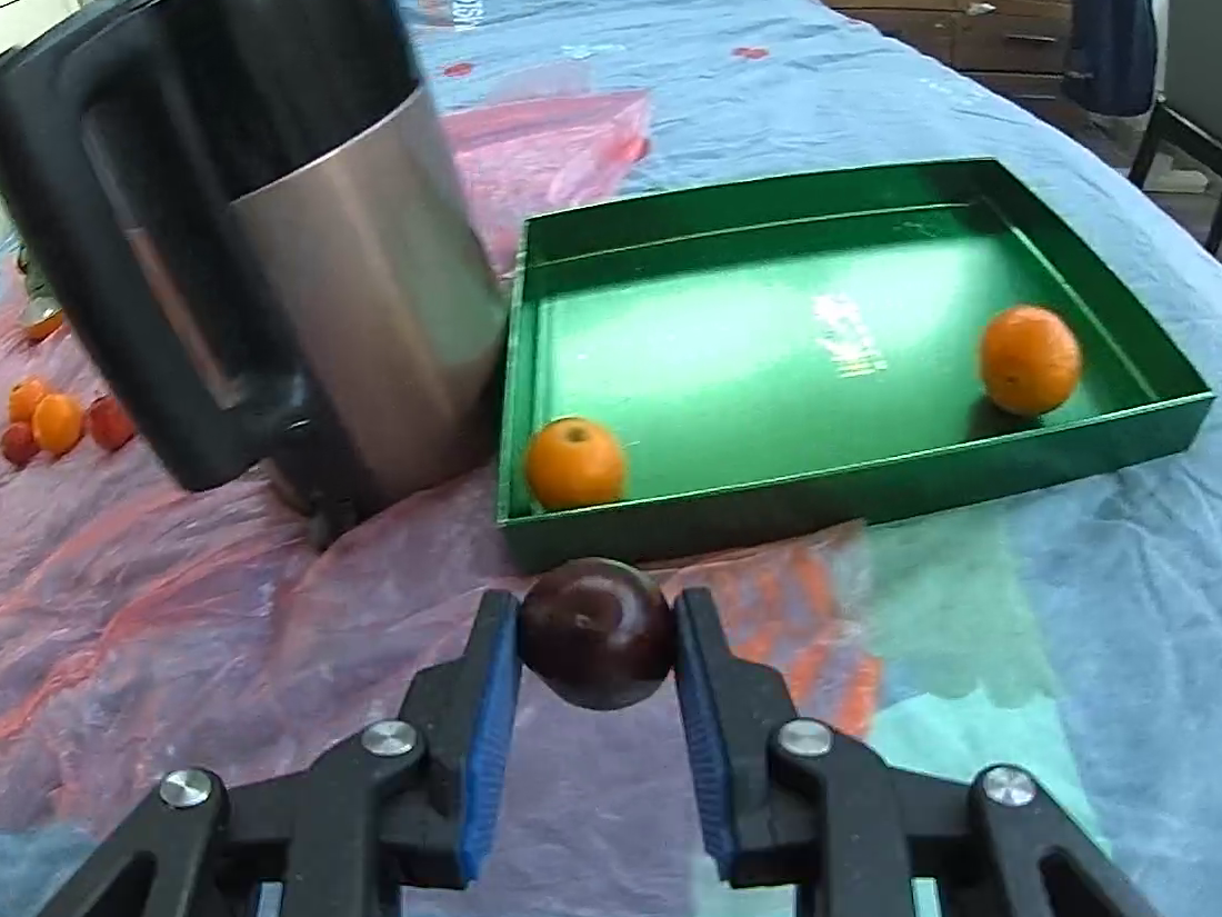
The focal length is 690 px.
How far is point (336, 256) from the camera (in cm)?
21.1
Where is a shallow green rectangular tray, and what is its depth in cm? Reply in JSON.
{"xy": [848, 504], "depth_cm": 22.1}
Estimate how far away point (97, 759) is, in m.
0.203
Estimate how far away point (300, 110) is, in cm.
17.8
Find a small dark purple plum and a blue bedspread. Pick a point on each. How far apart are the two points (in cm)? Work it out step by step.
Small dark purple plum: pixel (598, 634), depth ≈ 11.0 cm
Blue bedspread: pixel (1114, 631), depth ≈ 17.6 cm
Difference in the image plane ≈ 18.1 cm
Depth difference = 17.6 - 11.0 = 6.6 cm
Straight-line distance = √(difference in the image plane² + depth difference²) = √(18.1² + 6.6²) = 19.3 cm
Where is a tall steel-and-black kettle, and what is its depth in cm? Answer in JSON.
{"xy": [303, 242], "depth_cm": 20.2}
